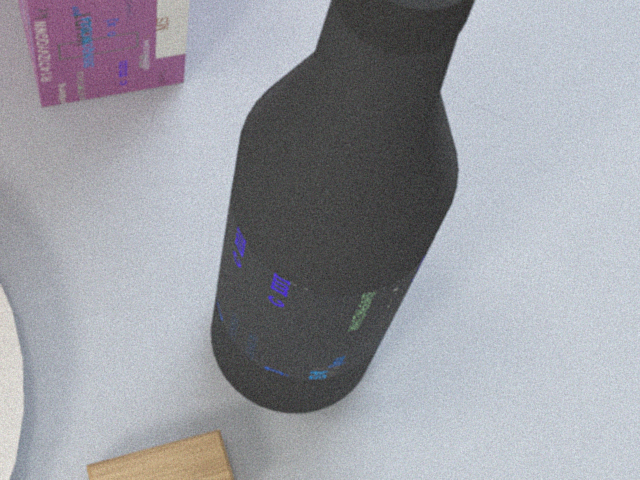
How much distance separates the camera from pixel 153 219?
48.2 centimetres

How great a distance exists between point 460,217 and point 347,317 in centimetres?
13.9

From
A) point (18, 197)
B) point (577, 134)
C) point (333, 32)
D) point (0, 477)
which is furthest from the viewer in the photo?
point (577, 134)

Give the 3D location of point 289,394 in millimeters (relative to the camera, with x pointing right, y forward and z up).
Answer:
(-10, 438, -52)

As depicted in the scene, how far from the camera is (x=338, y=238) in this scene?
1.074 ft

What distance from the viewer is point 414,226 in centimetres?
33.2

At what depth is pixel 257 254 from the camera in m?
0.355

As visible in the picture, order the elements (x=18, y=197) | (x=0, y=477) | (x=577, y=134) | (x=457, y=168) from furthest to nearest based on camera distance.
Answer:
(x=577, y=134) → (x=18, y=197) → (x=0, y=477) → (x=457, y=168)

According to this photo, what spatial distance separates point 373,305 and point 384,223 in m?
0.049

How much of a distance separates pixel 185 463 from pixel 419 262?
0.406ft

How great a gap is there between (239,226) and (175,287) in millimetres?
121

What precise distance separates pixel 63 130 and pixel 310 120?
20.8cm

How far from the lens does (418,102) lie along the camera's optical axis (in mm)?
292

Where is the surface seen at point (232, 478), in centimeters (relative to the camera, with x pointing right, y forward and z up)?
(-2.9, 43.5, -8.0)

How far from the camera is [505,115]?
0.521 meters

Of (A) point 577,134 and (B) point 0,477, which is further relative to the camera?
(A) point 577,134

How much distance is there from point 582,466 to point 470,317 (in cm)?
6.7

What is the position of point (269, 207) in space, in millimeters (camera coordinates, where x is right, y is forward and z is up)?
(-13, 331, 8)

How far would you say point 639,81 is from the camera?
53.6cm

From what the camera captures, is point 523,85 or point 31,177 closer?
point 31,177

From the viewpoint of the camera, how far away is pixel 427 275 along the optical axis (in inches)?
19.19

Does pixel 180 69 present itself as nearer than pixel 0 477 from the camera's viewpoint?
No

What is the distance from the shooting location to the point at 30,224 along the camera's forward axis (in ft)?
1.558
